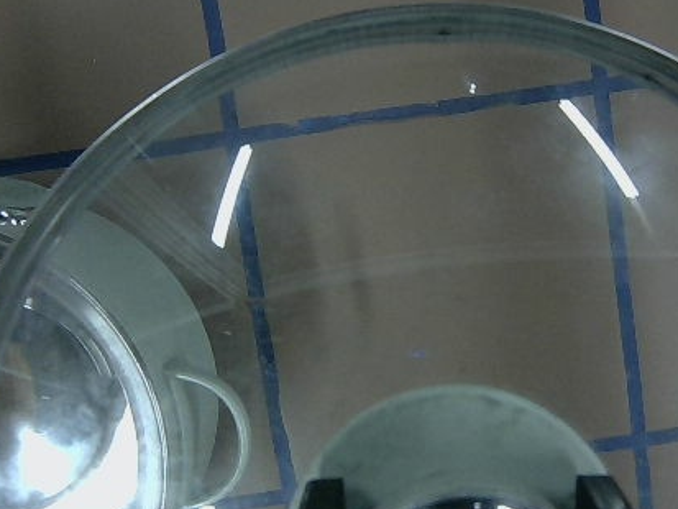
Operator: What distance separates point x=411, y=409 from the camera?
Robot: ~15 centimeters
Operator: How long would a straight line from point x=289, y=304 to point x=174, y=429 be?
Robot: ~14 centimeters
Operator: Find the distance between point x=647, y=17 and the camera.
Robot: ~46 centimeters
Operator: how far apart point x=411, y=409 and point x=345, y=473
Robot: ~2 centimeters
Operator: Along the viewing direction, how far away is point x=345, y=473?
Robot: ~15 centimeters
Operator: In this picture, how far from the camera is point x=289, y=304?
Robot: ~49 centimeters
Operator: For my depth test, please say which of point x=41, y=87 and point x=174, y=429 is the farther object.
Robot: point x=41, y=87
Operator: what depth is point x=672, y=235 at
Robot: ~48 centimeters
